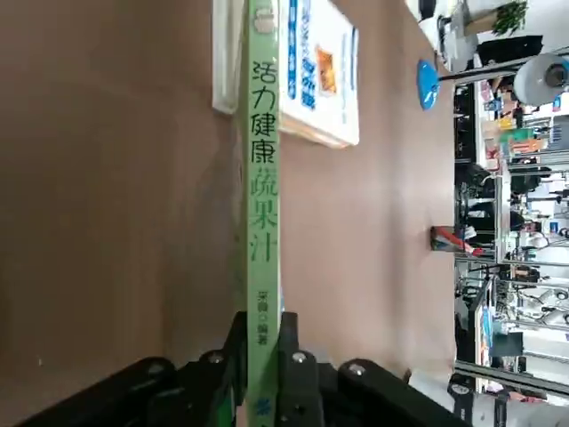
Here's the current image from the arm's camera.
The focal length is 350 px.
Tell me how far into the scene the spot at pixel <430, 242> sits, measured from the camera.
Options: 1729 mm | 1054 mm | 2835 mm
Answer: 1054 mm
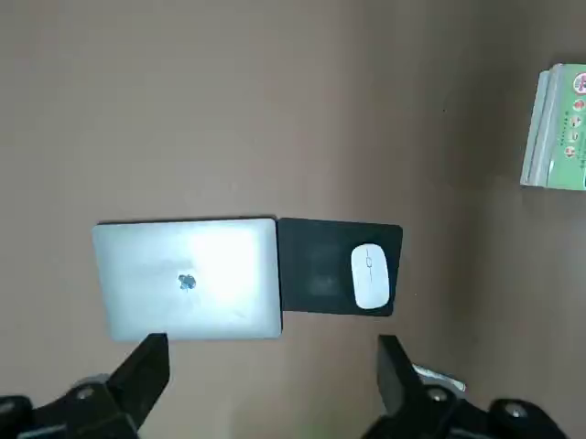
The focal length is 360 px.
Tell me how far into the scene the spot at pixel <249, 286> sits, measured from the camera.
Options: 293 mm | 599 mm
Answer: 599 mm
